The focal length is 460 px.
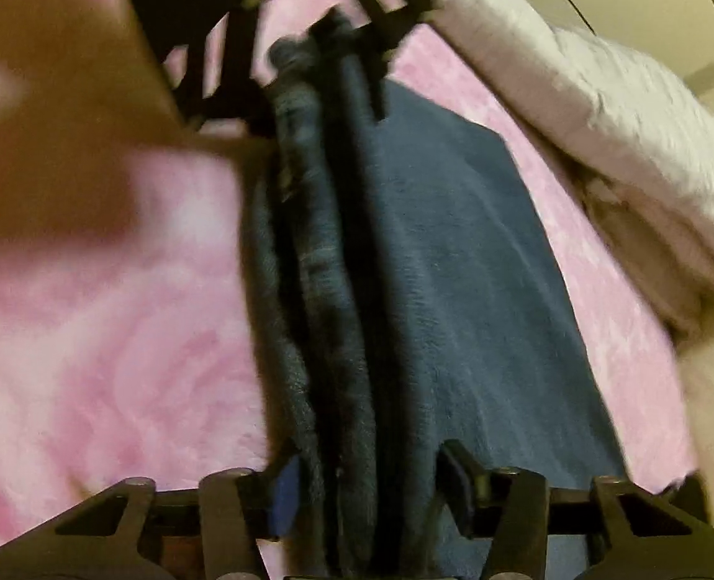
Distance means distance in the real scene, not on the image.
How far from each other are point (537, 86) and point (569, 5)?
1.48 meters

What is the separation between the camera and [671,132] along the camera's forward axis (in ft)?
1.95

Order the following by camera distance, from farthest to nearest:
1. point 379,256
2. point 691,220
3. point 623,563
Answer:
point 691,220, point 379,256, point 623,563

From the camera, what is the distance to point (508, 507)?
0.07m

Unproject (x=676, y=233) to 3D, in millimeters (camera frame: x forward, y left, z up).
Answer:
(619, -515, 105)

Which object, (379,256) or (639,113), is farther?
(639,113)

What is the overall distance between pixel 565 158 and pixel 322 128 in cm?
62.8

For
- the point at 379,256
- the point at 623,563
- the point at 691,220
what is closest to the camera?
the point at 623,563

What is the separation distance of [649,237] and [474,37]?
0.42 metres

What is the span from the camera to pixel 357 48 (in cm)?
17.6

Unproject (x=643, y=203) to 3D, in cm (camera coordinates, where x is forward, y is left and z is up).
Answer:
(61.4, -44.3, 14.5)

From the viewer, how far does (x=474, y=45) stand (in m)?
0.57

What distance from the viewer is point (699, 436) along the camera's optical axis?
0.67 m

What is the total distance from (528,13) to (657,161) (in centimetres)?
28.2

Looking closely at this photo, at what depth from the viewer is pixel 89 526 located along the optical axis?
6.4 centimetres

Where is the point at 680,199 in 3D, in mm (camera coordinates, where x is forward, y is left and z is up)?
(569, -487, 150)

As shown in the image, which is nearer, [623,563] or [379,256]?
[623,563]

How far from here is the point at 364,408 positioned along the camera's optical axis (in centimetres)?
14.7

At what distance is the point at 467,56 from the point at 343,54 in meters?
0.49

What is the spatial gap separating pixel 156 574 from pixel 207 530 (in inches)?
0.61

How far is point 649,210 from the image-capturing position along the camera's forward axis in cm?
61.4

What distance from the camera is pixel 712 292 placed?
0.70m

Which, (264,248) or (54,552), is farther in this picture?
(264,248)
